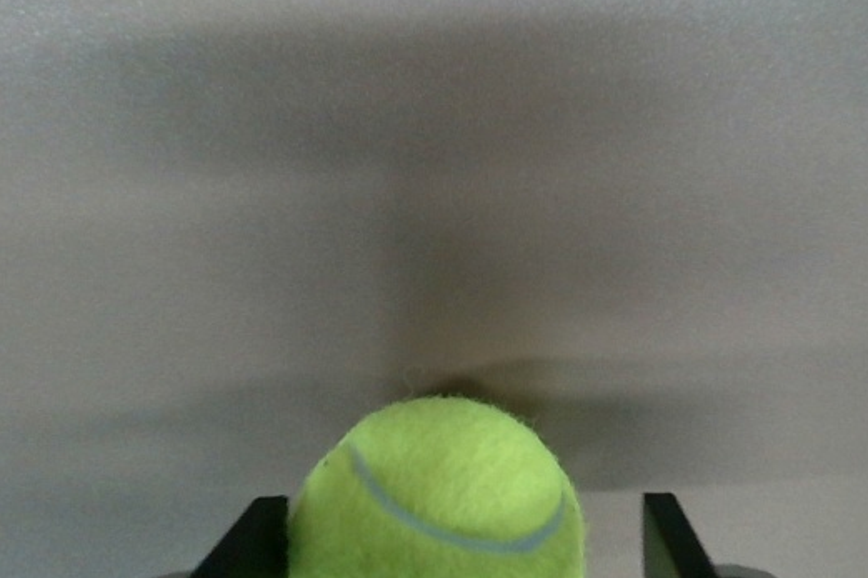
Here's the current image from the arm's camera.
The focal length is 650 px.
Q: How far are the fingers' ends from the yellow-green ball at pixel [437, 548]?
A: Looks like 3.7 cm.
